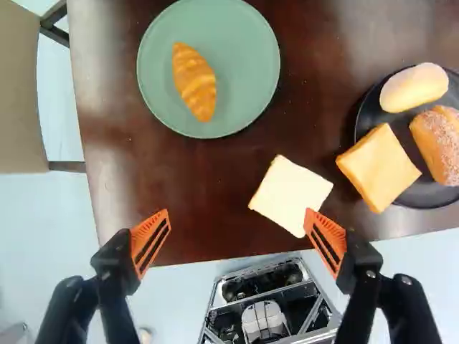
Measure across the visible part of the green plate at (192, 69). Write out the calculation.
Actual size ≈ 25.5 cm
Edges: (136, 69), (280, 69)
Apparent size = 280 - 136 = 144 px
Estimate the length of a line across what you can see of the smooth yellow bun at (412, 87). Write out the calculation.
Actual size ≈ 5.9 cm
Edges: (406, 69), (419, 105)
Apparent size = √((419 - 406)² + (105 - 69)²) = 38 px
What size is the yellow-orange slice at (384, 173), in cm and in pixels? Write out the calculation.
Actual size ≈ 11.1 cm
Edges: (359, 140), (399, 194)
Apparent size = √((399 - 359)² + (194 - 140)²) = 67 px
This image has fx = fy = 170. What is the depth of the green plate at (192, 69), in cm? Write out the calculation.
Depth = focal length · actual size / apparent size = 170 · 25.5 / 144 = 30.1 cm
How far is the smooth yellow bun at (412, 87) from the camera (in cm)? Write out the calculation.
Depth = focal length · actual size / apparent size = 170 · 5.9 / 38 = 26.4 cm
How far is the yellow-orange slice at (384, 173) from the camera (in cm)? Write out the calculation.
Depth = focal length · actual size / apparent size = 170 · 11.1 / 67 = 28.2 cm
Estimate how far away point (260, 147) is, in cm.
31.6
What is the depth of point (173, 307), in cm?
113.1
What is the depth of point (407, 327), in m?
0.077
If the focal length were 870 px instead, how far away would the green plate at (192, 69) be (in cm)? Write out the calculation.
Depth = focal length · actual size / apparent size = 870 · 25.5 / 144 = 154.1 cm
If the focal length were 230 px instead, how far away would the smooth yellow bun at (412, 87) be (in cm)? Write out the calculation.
Depth = focal length · actual size / apparent size = 230 · 5.9 / 38 = 35.7 cm
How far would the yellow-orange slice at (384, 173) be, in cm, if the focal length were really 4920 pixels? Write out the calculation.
Depth = focal length · actual size / apparent size = 4920 · 11.1 / 67 = 815.1 cm
